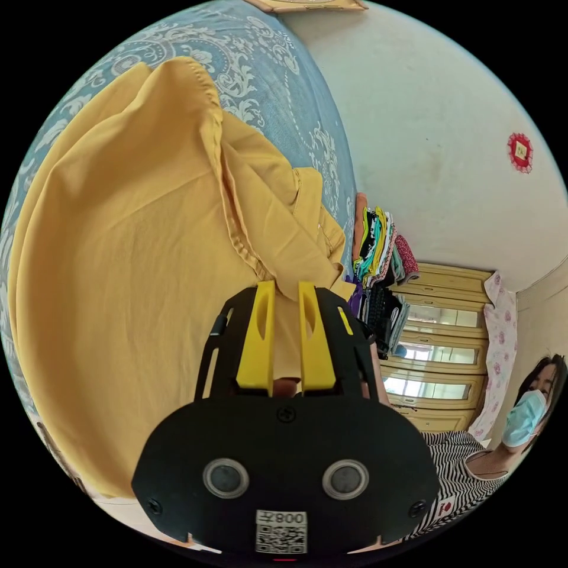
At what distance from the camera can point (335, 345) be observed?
77 mm

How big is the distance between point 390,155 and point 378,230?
417mm

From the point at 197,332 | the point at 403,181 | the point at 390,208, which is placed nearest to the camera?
the point at 197,332

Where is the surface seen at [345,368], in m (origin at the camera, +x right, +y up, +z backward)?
(0.026, -0.035, -0.067)

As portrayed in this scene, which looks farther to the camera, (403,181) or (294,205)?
(403,181)

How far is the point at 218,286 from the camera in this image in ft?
0.417

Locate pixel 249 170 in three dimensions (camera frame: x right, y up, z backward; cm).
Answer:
(-3.3, 10.6, -12.4)

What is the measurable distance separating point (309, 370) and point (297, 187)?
215 millimetres

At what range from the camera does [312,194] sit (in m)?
0.219

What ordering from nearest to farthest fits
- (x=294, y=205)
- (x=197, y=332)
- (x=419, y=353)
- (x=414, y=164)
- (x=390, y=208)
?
(x=197, y=332)
(x=294, y=205)
(x=414, y=164)
(x=390, y=208)
(x=419, y=353)

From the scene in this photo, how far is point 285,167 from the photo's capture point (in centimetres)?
17.4

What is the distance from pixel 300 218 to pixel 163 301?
0.192 m

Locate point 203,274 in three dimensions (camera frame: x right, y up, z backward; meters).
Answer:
(-0.062, 0.011, -0.113)

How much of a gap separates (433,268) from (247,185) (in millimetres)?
1976

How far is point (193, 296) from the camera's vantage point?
0.107 meters

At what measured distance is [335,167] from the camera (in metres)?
0.446

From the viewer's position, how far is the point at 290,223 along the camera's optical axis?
182 mm

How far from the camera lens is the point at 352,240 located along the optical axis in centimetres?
78.7

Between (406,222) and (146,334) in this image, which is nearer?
(146,334)

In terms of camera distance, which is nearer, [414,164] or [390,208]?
[414,164]

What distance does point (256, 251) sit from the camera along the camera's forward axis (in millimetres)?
156

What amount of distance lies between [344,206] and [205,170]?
2.016 ft

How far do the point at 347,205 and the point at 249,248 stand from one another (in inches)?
25.55
